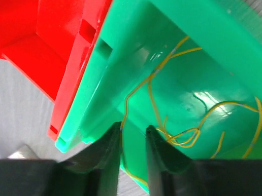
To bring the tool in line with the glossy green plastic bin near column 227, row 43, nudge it right.
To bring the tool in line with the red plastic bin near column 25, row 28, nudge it left.
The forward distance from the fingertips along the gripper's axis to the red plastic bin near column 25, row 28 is 4 inches.
